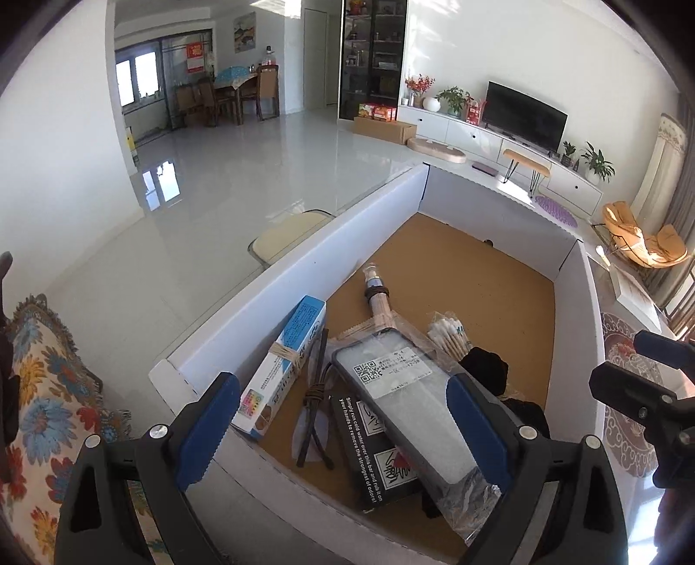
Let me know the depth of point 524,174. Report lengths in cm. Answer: 193.0
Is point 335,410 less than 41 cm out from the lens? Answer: Yes
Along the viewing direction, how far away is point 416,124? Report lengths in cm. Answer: 237.6
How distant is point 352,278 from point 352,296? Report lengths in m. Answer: 0.029
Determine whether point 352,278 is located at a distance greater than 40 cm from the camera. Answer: No
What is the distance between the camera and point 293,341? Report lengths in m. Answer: 0.220
